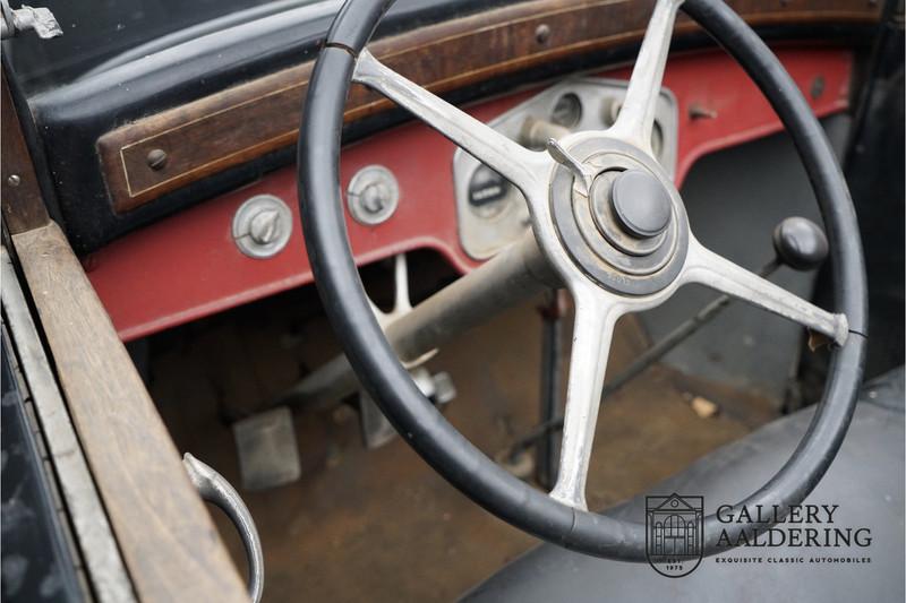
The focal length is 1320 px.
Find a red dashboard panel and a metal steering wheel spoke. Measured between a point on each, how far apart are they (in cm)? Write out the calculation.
Red dashboard panel: at (424, 212), depth ≈ 123.3 cm
Metal steering wheel spoke: at (584, 388), depth ≈ 89.4 cm
Gap in the image plane ≈ 18.5 cm
Depth gap = 123.3 − 89.4 = 33.9 cm
Total distance = √(gap in the image plane² + depth gap²) = √(18.5² + 33.9²) = 38.6 cm
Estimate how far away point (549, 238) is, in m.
0.90
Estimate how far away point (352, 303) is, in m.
0.83
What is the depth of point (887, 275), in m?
1.45
